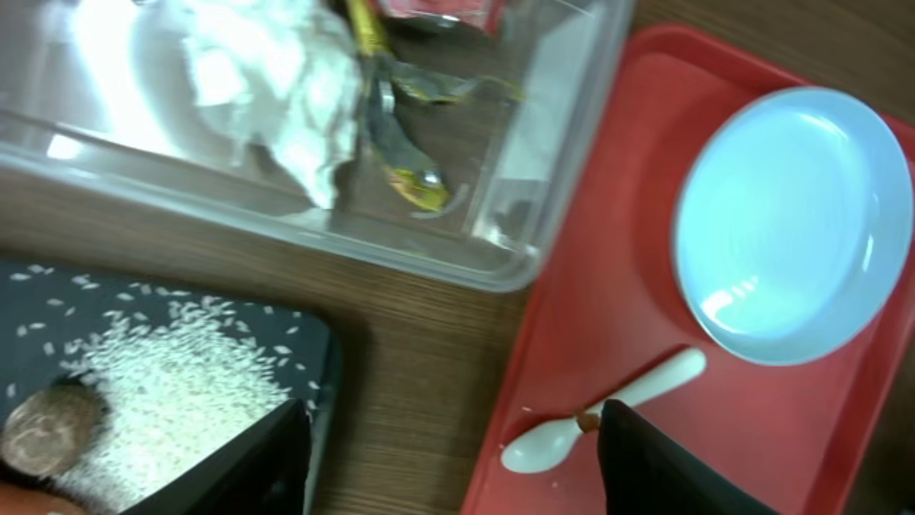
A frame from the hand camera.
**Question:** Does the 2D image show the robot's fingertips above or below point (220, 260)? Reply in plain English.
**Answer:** The robot's fingertips appear below point (220, 260) in the 2D image.

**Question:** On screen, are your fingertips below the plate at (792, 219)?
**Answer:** Yes.

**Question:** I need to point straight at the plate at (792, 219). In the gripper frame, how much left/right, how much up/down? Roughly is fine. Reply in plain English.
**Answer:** To center the plate at (792, 219) on the tool axis, the gripper moves 24 cm right and 5 cm down.

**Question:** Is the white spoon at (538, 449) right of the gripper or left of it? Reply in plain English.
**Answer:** Confirmed: right.

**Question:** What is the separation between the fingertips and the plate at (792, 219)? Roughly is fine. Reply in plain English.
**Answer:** The gap is 34 cm.

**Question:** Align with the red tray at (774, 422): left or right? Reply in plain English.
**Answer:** The answer is right.

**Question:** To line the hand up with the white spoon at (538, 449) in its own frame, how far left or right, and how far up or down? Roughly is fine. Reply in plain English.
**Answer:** The gripper should go 5 cm right and 18 cm down.

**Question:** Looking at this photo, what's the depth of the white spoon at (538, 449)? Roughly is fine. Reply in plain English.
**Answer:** About 31 cm.

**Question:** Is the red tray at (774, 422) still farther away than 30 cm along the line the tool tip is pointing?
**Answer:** No.

